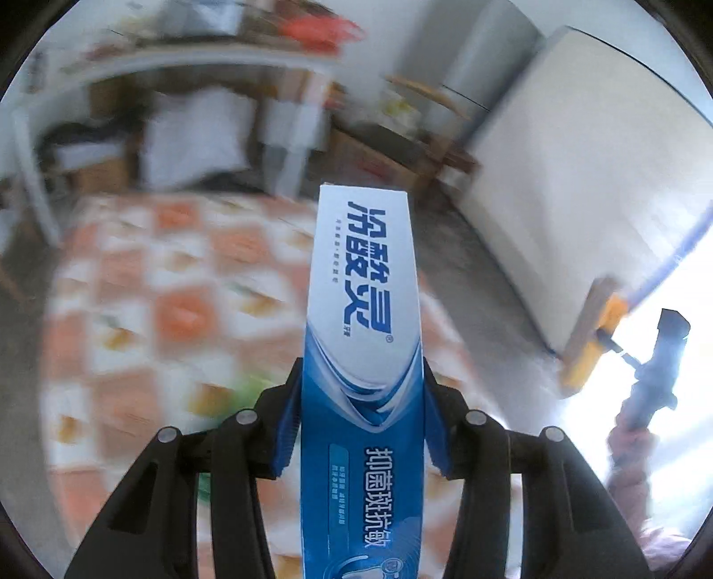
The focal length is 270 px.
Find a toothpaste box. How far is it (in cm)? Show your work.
Location: (362, 378)
Opposite edges: (302, 381), (422, 383)
Span in pixels = √((422 − 302)² + (383 − 381)²) = 120 px
True span ≈ 4.5 cm
Depth = focal length × true span / span in pixels = 270 × 4.5 / 120 = 10.1 cm
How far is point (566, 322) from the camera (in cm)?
119.6
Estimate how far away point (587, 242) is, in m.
1.05
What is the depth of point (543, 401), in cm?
106.9
